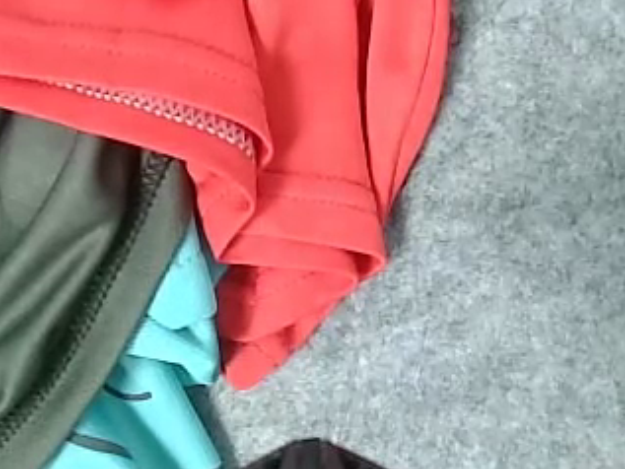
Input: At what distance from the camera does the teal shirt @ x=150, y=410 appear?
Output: 249 millimetres, roughly.
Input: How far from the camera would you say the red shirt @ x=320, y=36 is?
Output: Roughly 237 millimetres.
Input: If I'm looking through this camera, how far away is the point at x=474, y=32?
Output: Estimated at 252 millimetres.
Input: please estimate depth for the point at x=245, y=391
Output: Roughly 259 millimetres from the viewpoint.
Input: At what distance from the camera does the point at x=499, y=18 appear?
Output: Depth: 251 millimetres.
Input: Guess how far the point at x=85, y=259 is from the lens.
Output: About 226 millimetres from the camera.
